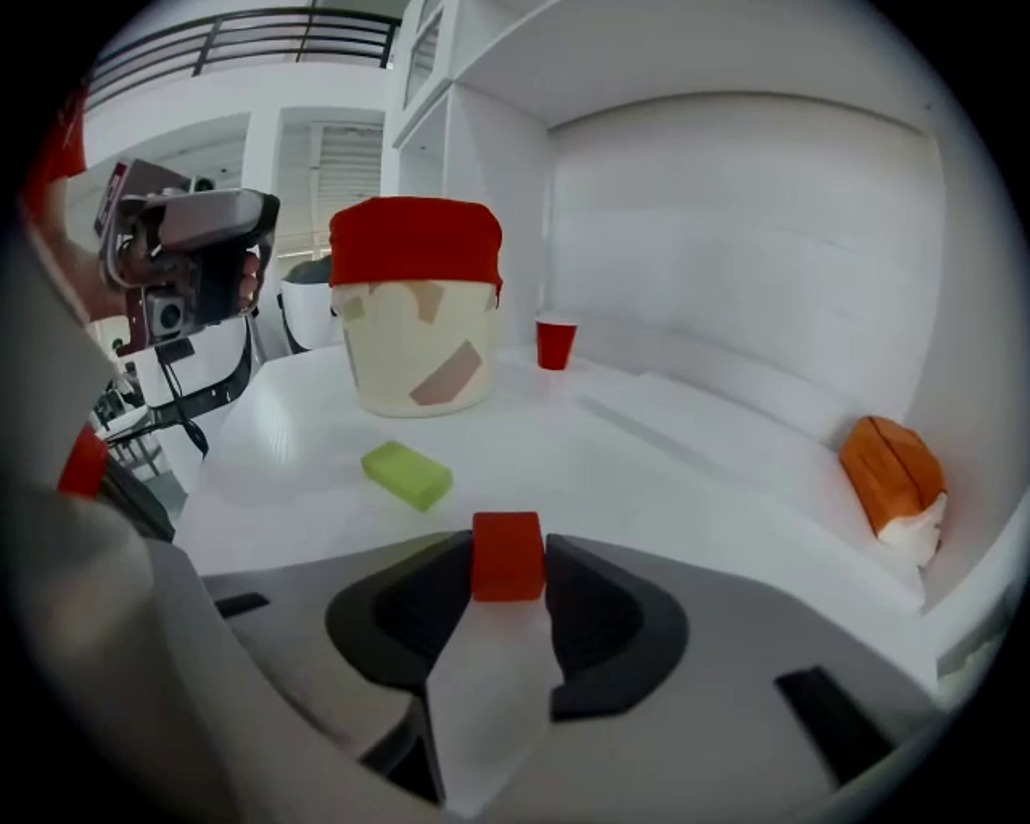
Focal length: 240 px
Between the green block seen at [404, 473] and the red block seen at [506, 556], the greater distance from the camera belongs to the green block.
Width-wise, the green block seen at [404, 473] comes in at 3 centimeters.
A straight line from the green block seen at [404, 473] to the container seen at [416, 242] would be 18 centimeters long.
